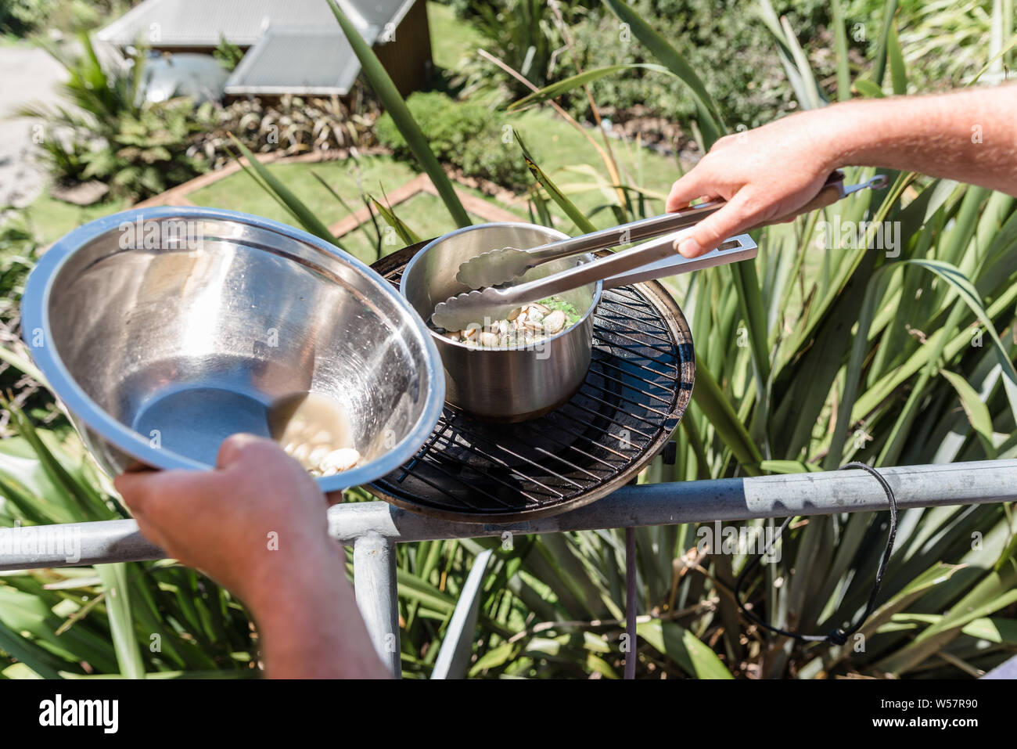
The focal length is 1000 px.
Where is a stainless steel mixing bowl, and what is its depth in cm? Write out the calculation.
Position in the image: (223, 339)
Edges: (21, 305), (440, 372)
Span in the image = sqrt((440 - 21)^2 + (372 - 305)^2) = 424 px
Actual span: about 28.8 cm
Depth = focal length * actual span / span in the image = 1000 * 28.8 / 424 = 67.9 cm
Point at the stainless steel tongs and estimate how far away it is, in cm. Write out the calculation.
Position in the image: (599, 268)
Edges: (434, 307), (885, 179)
Span in the image = sqrt((885 - 434)^2 + (307 - 179)^2) = 469 px
Actual span: about 35.5 cm
Depth = focal length * actual span / span in the image = 1000 * 35.5 / 469 = 75.7 cm
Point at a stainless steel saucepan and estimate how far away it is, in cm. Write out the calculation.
Position in the image: (534, 363)
Edges: (436, 345), (753, 253)
Span in the image = sqrt((753 - 436)^2 + (345 - 253)^2) = 330 px
Actual span: about 24.3 cm
Depth = focal length * actual span / span in the image = 1000 * 24.3 / 330 = 73.6 cm
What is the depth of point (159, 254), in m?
0.666
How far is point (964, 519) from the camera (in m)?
0.977
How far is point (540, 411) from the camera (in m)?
0.747
